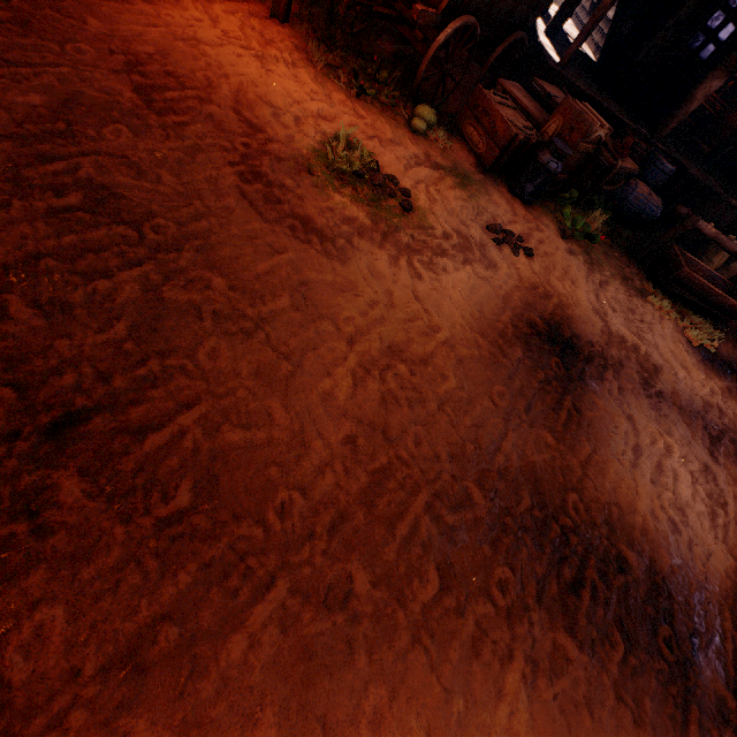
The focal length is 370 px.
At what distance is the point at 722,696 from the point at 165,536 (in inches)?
146

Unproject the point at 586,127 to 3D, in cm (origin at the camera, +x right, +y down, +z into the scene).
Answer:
(287, -318, 485)

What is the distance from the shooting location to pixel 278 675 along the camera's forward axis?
1581 millimetres

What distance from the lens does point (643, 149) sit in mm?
6246

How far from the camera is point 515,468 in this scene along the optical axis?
2730 mm

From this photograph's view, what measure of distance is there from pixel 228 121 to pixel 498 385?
133 inches

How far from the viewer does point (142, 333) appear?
6.77 feet

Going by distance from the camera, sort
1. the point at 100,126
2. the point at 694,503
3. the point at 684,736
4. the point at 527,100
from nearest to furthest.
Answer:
the point at 684,736 < the point at 100,126 < the point at 694,503 < the point at 527,100

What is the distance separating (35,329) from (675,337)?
692 cm

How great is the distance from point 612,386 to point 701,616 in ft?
6.59

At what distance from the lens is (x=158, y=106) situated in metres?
3.05

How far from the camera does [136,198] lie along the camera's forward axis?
2508mm

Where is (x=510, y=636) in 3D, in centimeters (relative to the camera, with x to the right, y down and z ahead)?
(81, 152, 209)

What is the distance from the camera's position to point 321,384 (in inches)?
93.9

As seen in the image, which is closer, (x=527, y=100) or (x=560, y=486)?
(x=560, y=486)

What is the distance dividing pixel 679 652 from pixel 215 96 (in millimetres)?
5838

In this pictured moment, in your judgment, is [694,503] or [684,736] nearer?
[684,736]

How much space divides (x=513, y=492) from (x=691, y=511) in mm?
2103

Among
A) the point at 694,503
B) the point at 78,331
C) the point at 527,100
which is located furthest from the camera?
the point at 527,100

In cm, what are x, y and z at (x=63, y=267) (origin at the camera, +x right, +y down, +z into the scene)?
(-171, -56, 206)

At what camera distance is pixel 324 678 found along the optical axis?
1640mm

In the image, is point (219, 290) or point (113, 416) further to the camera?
point (219, 290)

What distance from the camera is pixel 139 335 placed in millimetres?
2053
